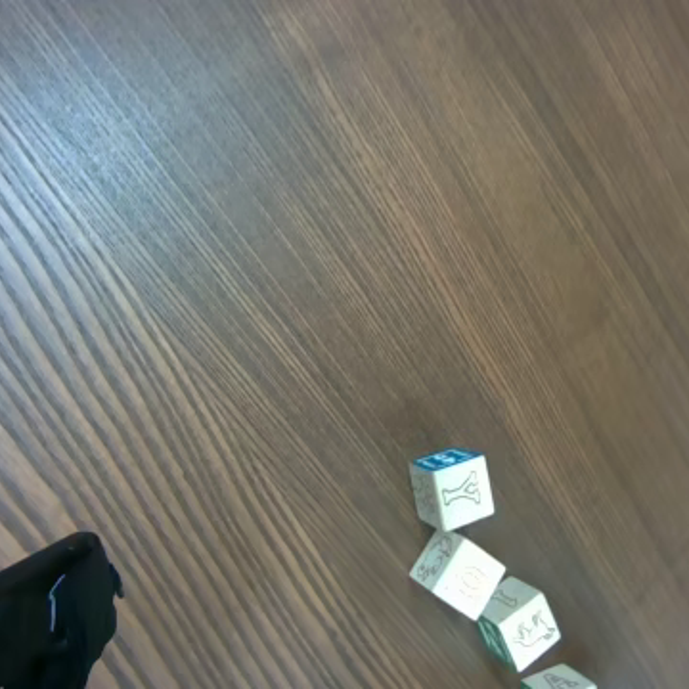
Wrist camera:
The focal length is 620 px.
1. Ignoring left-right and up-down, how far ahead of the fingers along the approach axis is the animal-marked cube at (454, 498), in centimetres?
Measured along the approach axis, the fingertips are short of the animal-marked cube at (454, 498) by 16 cm.
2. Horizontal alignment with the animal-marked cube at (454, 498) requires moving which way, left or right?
The animal-marked cube at (454, 498) is positioned to the gripper's right.
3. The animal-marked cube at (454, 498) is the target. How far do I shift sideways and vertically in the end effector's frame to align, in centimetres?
The sideways and vertical offset from the gripper's axis to the animal-marked cube at (454, 498) is 2 cm to the right and 12 cm down.
